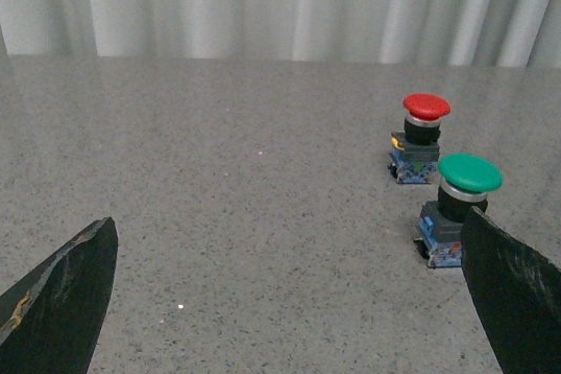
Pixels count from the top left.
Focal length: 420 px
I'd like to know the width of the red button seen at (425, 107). 3.7 cm
